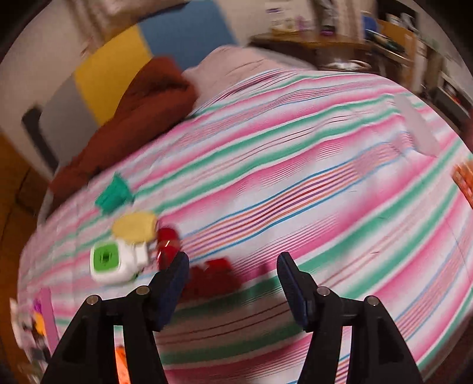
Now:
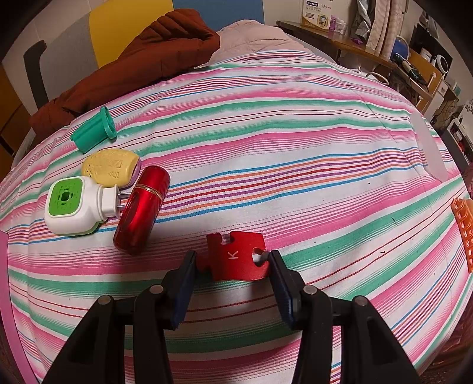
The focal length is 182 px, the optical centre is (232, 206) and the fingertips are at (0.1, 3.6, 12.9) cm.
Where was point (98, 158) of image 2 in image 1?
[124, 222]
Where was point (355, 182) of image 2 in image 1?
[340, 194]
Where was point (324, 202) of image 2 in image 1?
[312, 221]
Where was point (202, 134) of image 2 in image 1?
[204, 184]
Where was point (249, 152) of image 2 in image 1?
[245, 193]
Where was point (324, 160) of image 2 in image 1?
[309, 182]
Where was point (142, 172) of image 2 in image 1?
[162, 228]
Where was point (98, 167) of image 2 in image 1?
[126, 229]
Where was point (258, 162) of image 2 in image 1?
[253, 200]
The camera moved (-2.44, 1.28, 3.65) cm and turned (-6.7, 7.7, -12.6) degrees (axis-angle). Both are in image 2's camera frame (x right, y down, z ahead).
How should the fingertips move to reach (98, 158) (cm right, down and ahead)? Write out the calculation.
In image 1: (124, 222)
Lens distortion: too large to triangulate
Depth by eye ≈ 14.2 cm
Right of the camera ≈ -13.5 cm
Down from the camera ≈ -4.8 cm
Offset = (right, down, depth) - fingertips = (-13.5, -4.8, 14.2) - (0.1, 3.6, 12.9) = (-13.6, -8.4, 1.3) cm
Between the fingers? no
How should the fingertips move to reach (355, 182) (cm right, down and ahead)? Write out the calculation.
In image 1: (340, 194)
Lens distortion: too large to triangulate
Depth by eye ≈ 14.8 cm
Right of the camera ≈ 12.0 cm
Down from the camera ≈ -2.3 cm
Offset = (right, down, depth) - fingertips = (12.0, -2.3, 14.8) - (0.1, 3.6, 12.9) = (11.9, -5.9, 1.9) cm
Between the fingers? no
